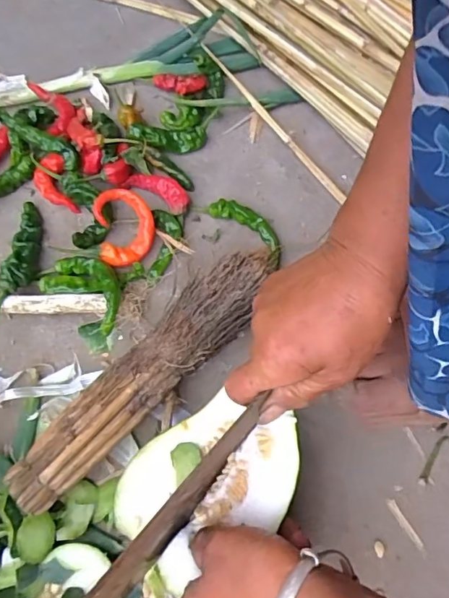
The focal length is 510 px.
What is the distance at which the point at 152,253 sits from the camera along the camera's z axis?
18.30 inches

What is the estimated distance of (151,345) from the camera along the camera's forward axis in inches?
15.55

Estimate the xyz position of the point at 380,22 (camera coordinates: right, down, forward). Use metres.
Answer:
(0.163, -0.289, 0.529)

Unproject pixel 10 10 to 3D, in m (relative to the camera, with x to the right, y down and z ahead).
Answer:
(-0.263, -0.355, 0.626)

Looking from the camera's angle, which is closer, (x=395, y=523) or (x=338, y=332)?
(x=338, y=332)

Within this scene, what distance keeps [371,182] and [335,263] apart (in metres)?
0.052

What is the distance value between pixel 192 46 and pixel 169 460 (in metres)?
0.450

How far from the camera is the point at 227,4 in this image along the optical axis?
0.553m

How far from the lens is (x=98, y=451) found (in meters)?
0.366

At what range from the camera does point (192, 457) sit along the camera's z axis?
34.2cm

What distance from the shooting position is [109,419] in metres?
0.366

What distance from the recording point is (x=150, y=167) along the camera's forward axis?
508 millimetres

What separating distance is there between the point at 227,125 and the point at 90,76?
0.524ft

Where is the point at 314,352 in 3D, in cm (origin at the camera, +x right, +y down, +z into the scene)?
(5.1, 3.0, 28.6)

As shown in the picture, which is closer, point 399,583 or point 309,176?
point 399,583

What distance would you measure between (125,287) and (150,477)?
0.576ft

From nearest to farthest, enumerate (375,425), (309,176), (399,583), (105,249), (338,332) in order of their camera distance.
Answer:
(338,332)
(399,583)
(375,425)
(105,249)
(309,176)

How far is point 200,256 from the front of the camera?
1.544 ft

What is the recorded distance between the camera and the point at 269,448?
0.334 meters

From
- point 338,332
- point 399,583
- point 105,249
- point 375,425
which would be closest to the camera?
point 338,332

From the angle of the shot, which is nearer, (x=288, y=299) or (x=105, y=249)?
(x=288, y=299)

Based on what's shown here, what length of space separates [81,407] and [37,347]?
96 mm

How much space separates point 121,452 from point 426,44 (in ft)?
1.125
